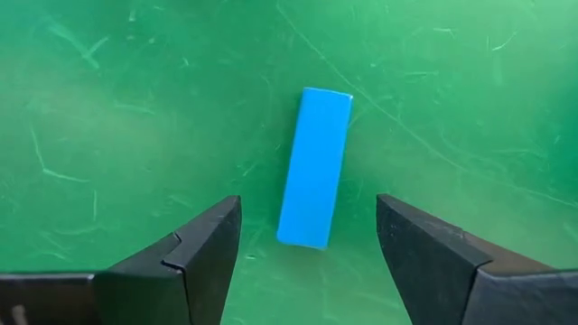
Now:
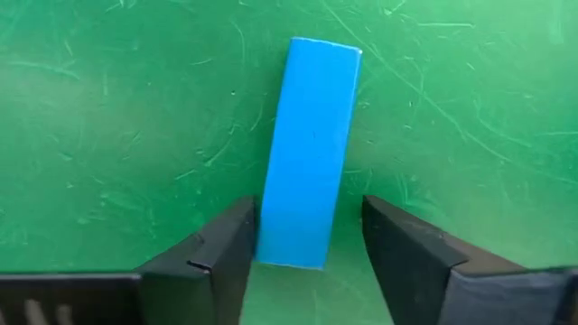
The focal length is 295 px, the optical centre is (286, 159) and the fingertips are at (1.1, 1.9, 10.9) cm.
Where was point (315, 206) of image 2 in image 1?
[320, 203]
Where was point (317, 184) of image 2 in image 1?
[321, 189]
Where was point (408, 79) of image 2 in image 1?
[389, 112]
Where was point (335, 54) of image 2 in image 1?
[334, 99]
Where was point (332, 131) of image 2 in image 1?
[332, 151]
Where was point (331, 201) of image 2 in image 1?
[332, 201]
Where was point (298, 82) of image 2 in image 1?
[308, 119]
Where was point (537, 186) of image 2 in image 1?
[490, 190]
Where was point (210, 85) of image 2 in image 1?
[247, 119]
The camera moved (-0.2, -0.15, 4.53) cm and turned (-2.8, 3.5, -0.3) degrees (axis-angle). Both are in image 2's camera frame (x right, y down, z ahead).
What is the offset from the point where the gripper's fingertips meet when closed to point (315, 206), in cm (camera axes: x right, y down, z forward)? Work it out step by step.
Same point in image 1: (320, 203)
Lens distortion: small
Corrected for the turn = (320, 203) rotated by (2.8, -3.5, 0.3) degrees = (302, 188)
Parallax in y = 188 - 206 = -18 px
Pixels from centre = 188 - 159 = 29 px
Depth = (focal length * move down - pixels from centre * move ahead) / parallax = (295 * (-0.15) - 29 * 4.53) / (-18) = (-44.25 - 131.37) / (-18) = -175.62 / (-18) = 9.8 cm
Right of the camera = (x - centre x) * depth / focal length = (315 - 286) * 9.8 / 295 = 1.0 cm
Down from the camera = (y - centre y) * depth / focal length = (206 - 159) * 9.8 / 295 = 1.6 cm
From the fingertips = (right, down, depth) - fingertips = (1.0, 1.6, 9.8) - (1.1, 1.9, 10.9) = (-0.1, -0.3, -1.1) cm
Between the fingers? yes
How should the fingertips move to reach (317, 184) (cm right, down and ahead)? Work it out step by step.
Same point in image 1: (321, 189)
Lens distortion: small
Corrected for the turn = (321, 189) rotated by (2.8, -3.5, 0.3) degrees = (303, 175)
Parallax in x = 303 - 317 = -14 px
Pixels from centre = 303 - 286 = 17 px
Depth = (focal length * move right - pixels from centre * move ahead) / parallax = (295 * (-0.2) - 17 * 4.53) / (-14) = (-59 - 77.01) / (-14) = -136.01 / (-14) = 9.7 cm
Right of the camera = (x - centre x) * depth / focal length = (317 - 286) * 9.7 / 295 = 1.0 cm
Down from the camera = (y - centre y) * depth / focal length = (184 - 159) * 9.7 / 295 = 0.8 cm
From the fingertips = (right, down, depth) - fingertips = (1.0, 0.8, 9.7) - (1.1, 1.9, 10.9) = (-0.1, -1.1, -1.2) cm
Between the fingers? maybe
